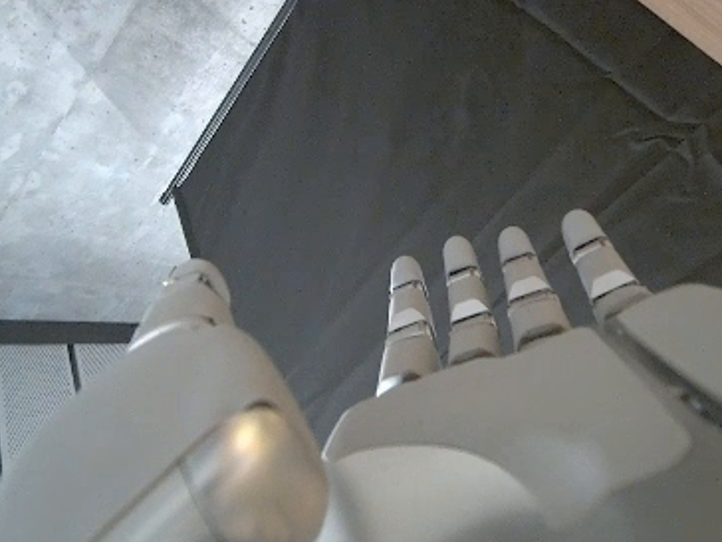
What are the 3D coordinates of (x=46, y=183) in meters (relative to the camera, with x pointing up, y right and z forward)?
(0.191, -0.726, 1.109)

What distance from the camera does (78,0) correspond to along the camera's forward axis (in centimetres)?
85.9

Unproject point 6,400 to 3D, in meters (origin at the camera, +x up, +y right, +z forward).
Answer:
(-0.302, -0.902, 1.256)

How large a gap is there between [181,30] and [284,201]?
0.434m

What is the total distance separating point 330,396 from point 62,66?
2.658 ft

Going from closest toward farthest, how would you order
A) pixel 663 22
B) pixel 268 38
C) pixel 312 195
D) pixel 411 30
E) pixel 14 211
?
1. pixel 663 22
2. pixel 411 30
3. pixel 312 195
4. pixel 268 38
5. pixel 14 211

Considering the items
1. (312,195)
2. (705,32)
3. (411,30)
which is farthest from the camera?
(312,195)

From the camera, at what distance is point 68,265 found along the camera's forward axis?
1314 millimetres

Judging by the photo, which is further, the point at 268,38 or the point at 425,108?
the point at 268,38

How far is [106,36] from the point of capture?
36.19 inches

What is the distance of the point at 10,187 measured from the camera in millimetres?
1083

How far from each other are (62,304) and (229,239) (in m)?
0.778

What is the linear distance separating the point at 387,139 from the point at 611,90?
13.28 inches

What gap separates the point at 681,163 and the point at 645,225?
71mm

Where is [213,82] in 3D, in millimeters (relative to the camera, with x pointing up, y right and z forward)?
(416, -346, 1081)

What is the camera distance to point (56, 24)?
87.5 cm

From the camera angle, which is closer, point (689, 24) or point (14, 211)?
point (689, 24)

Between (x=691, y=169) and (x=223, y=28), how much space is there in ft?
3.117

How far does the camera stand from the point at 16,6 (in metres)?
0.832

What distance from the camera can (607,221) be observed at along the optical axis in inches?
19.09

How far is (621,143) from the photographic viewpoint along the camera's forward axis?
48.6cm

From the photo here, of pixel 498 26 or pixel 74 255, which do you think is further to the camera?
pixel 74 255

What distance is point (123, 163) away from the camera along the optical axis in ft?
3.776
